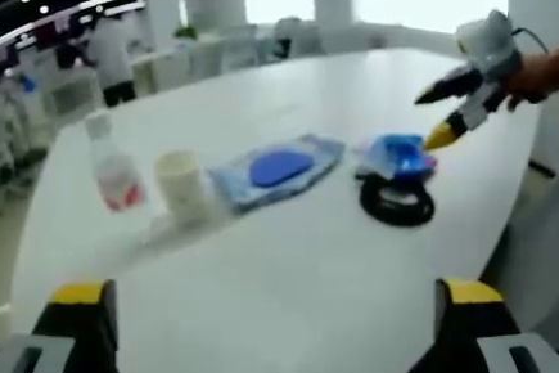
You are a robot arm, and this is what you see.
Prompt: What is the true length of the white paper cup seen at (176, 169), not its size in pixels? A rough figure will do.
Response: 0.10 m.

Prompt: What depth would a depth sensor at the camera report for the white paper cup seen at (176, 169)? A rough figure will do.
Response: 0.33 m.

